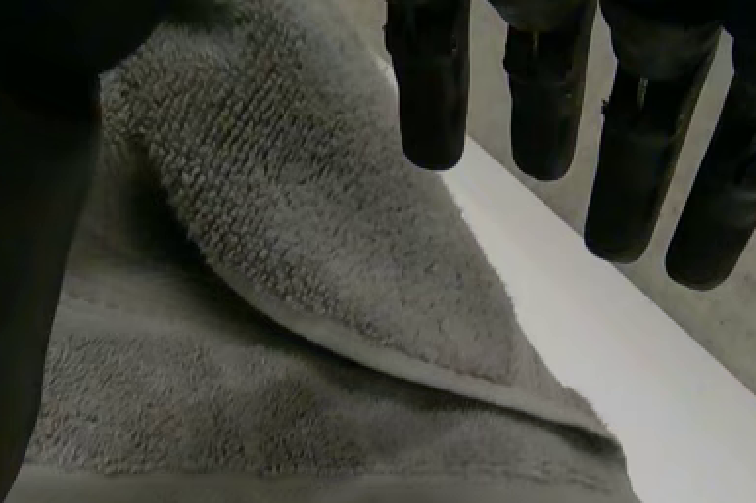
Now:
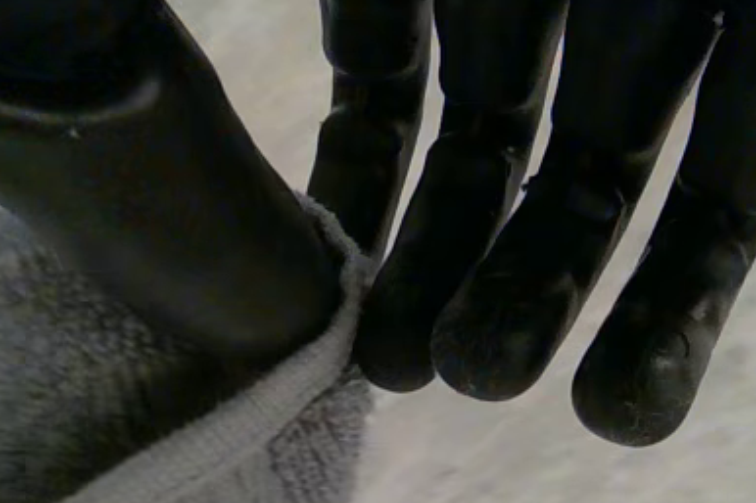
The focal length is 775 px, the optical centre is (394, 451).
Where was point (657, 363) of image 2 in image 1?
moved
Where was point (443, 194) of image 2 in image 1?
moved
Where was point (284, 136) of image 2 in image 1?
out of view
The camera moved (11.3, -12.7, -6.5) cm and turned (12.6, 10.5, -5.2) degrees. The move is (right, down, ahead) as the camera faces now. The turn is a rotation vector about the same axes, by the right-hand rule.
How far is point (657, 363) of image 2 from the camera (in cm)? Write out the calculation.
Same point in image 1: it moved, so can't triangulate
Depth by eye ~ 10.3 cm
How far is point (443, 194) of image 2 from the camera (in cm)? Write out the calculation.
Same point in image 1: it moved, so can't triangulate
Depth by eye ~ 13.0 cm
